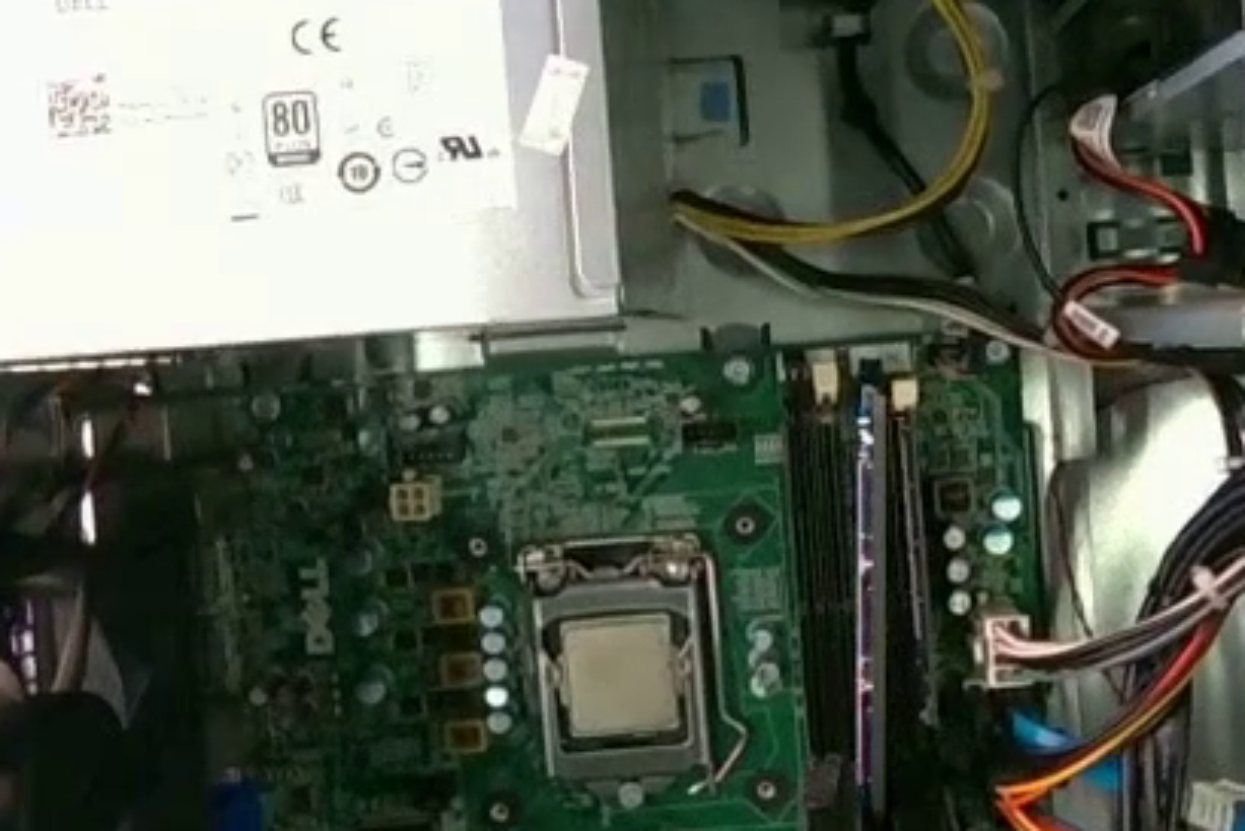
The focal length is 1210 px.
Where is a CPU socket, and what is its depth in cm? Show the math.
Position in the image: (625, 610)
Edges: (614, 538), (628, 778)
Apparent size = √((628 - 614)² + (778 - 538)²) = 240 px
Real size ≈ 6.6 cm
Distance = focal length · real size / apparent size = 1210 · 6.6 / 240 = 33.3 cm
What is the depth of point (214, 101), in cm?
19.5
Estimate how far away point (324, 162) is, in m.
0.20
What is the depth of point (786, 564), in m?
0.34
